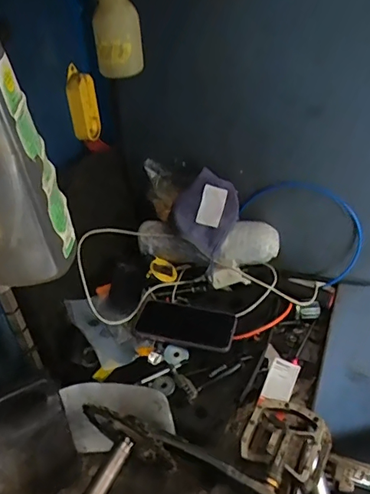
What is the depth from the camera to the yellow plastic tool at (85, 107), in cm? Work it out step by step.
Edge pixels: (72, 62), (86, 141)
True span across the line of sight ≈ 13.2 cm
Span in the image = √((86 − 72)² + (141 − 62)²) = 80 px
Focal length ≈ 470 px
Depth = focal length × true span ÷ span in the image = 470 × 13.2 ÷ 80 = 77.5 cm
